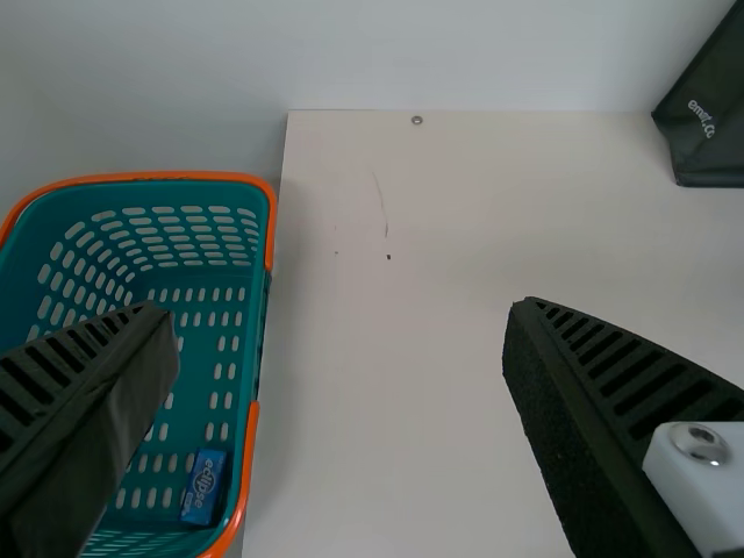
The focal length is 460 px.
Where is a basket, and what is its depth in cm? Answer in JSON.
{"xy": [94, 244], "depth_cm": 54.4}
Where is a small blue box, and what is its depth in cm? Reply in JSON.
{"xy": [202, 488], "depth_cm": 50.0}
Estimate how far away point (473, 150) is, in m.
0.572
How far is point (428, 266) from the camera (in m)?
0.496
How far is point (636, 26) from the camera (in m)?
0.503
